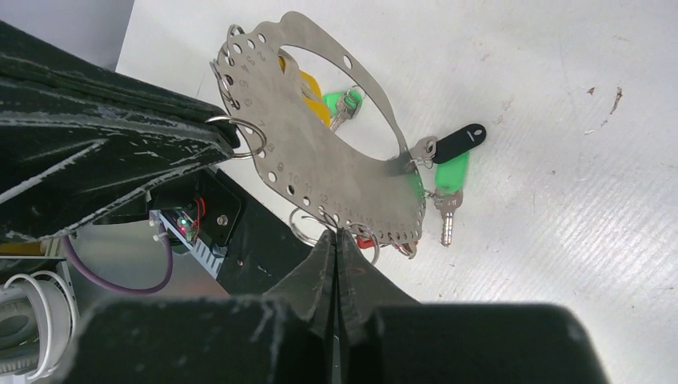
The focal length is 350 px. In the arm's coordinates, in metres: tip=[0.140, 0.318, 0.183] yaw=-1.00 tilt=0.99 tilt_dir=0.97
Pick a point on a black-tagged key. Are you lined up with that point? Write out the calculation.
Black-tagged key: pixel (457, 143)
Going straight down, the gripper lands at: (376, 228)
Error right in the image ≈ 0.017 m
Error up in the image ≈ 0.059 m
Image right, in the arm's axes = (cos(yaw), sin(yaw)) = (cos(-1.00), sin(-1.00)) = (0.540, -0.841)
Image up, in the arm's axes = (-sin(yaw), cos(yaw)) = (0.841, 0.540)
Move = error right · image right + error up · image up = 0.017 · (0.540, -0.841) + 0.059 · (0.841, 0.540) = (0.059, 0.018) m
Goal = tip + move = (0.140, 0.318) + (0.059, 0.018) = (0.199, 0.336) m
Length of the move = √(0.059² + 0.018²) = 0.062 m
Lined up (within 0.02 m)? 0.062 ≥ 0.02, so no
